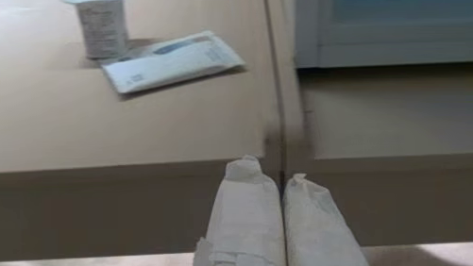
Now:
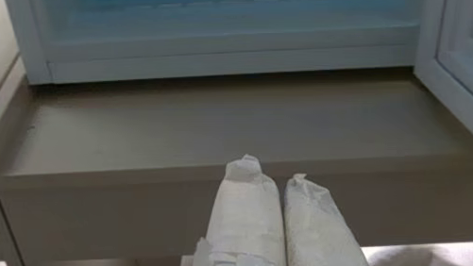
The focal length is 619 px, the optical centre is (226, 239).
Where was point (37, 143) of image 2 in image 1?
[323, 127]
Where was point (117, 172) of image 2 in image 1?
[426, 157]
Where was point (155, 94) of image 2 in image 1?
[422, 80]
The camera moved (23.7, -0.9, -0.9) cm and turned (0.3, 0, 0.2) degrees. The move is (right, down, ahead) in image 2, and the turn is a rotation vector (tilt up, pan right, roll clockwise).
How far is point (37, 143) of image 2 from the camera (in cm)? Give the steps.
In image 1: (323, 127)
Lens distortion: small
Corrected for the turn = (323, 127) rotated by (-0.3, 0, -0.2) degrees = (323, 130)
Shift in x = 323 - 37 = 286 px
Pixels from centre = 323 - 226 = 97 px
Depth = (focal length * move right - pixels from centre * move ahead) / shift = (619 * 23.7 - 97 * (-0.9)) / 286 = (14670.3 - (-87.3)) / 286 = 14757.6 / 286 = 51.6 cm
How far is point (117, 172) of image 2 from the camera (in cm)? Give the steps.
In image 1: (426, 157)
Lens distortion: small
Corrected for the turn = (426, 157) rotated by (-0.3, 0, -0.2) degrees = (426, 160)
Shift in x = 426 - 117 = 309 px
Pixels from centre = 426 - 226 = 200 px
Depth = (focal length * move right - pixels from centre * move ahead) / shift = (619 * 23.7 - 200 * (-0.9)) / 309 = (14670.3 - (-180)) / 309 = 14850.3 / 309 = 48.1 cm
